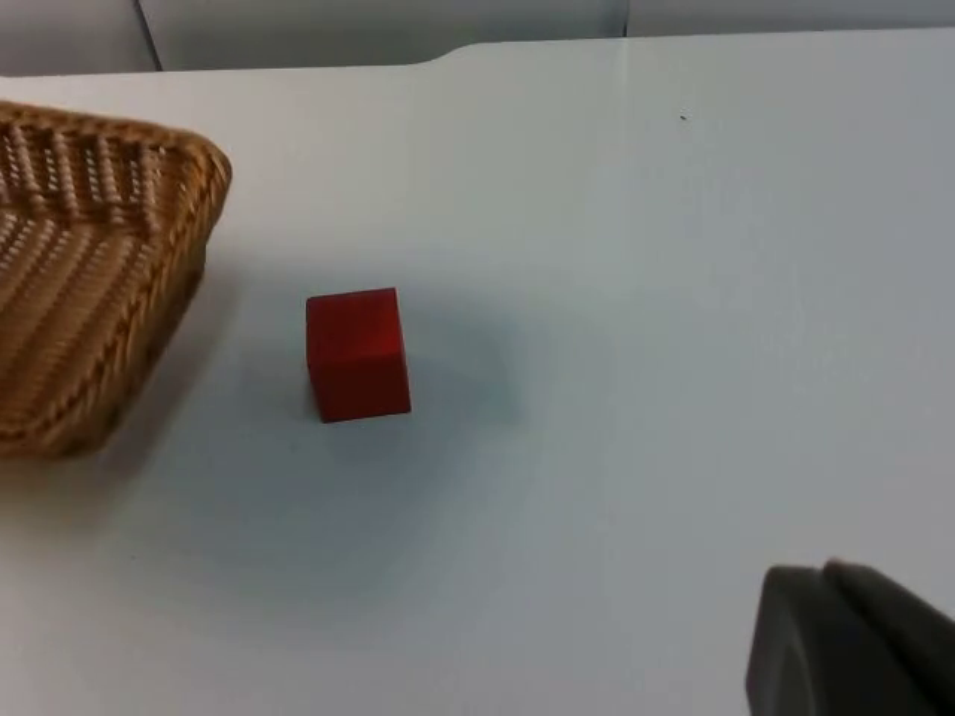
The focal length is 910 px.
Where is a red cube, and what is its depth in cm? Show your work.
Pixel: (357, 354)
Opposite edges: (347, 292), (363, 418)
Apparent size = sqrt((363 - 347)^2 + (418 - 292)^2) = 127 px
Actual size: about 6.8 cm
Depth = focal length * actual size / apparent size = 910 * 6.8 / 127 = 48.7 cm
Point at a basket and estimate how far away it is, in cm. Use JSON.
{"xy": [91, 267], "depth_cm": 56.1}
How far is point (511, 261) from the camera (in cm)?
57.7
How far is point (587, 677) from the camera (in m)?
0.394
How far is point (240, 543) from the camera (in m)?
0.446
